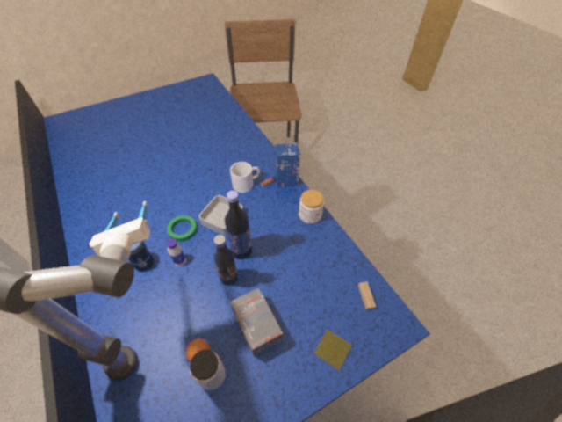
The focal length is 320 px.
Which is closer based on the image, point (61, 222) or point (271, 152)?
point (61, 222)

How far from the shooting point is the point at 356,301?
1.04 meters

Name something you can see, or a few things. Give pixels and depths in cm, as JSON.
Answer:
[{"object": "tile", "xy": [333, 349], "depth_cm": 94.0}, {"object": "box", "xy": [287, 164], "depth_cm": 124.8}, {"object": "mug", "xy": [244, 181], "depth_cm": 127.7}]

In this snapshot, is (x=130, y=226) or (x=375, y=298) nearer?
(x=130, y=226)

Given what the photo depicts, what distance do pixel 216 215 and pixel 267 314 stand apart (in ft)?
1.52

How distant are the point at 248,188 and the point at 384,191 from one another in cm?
122.6

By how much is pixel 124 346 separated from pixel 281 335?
44.5 cm

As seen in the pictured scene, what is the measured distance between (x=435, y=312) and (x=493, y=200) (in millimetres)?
992

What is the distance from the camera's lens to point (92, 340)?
719 mm

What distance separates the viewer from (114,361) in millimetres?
827

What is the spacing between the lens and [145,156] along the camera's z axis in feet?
4.76

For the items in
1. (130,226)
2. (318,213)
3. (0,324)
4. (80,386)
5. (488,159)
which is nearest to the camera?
(130,226)

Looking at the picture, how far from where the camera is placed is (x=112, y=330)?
3.188ft

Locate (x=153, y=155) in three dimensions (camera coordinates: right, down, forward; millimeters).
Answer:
(-579, -253, 1459)

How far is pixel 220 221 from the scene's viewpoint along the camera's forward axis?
1.23m

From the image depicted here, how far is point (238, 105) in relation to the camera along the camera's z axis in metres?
1.71

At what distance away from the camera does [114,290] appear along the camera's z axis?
21.80 inches

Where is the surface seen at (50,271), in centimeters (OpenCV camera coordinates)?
(-38.4, 10.0, 53.7)
